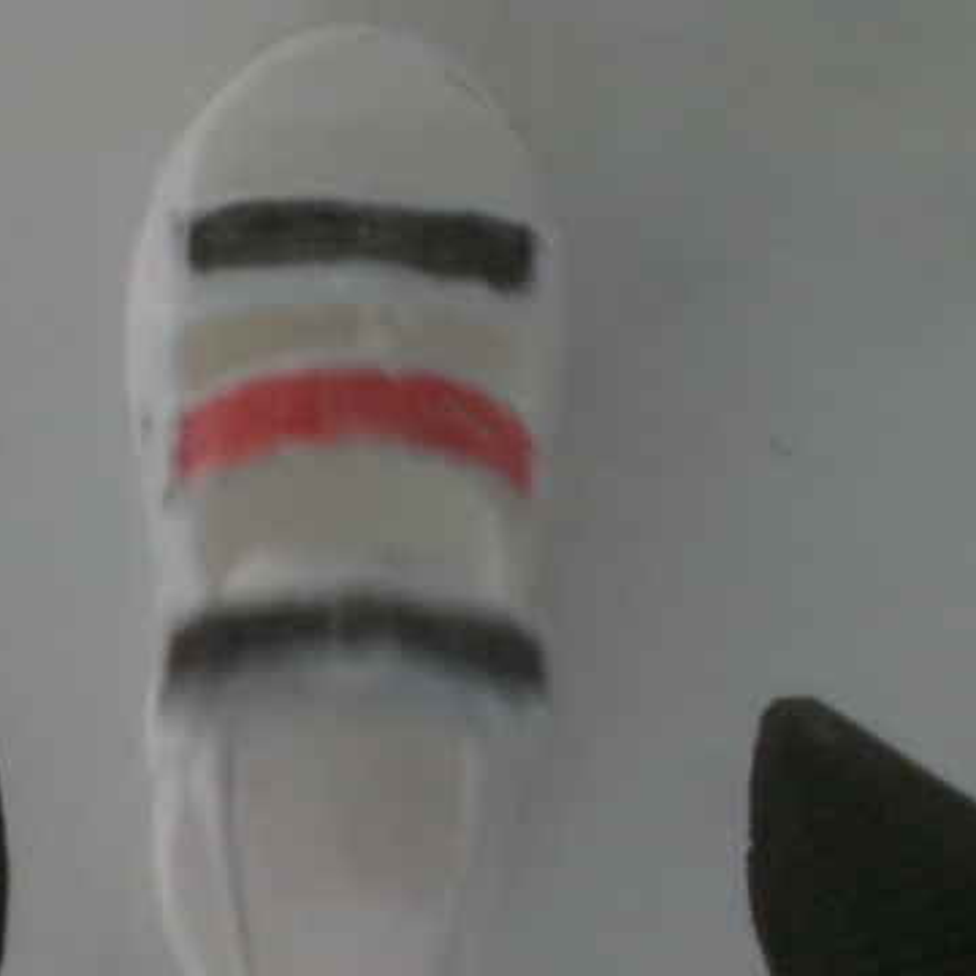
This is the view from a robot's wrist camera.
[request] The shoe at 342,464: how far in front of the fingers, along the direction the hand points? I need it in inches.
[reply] 1.5 in.
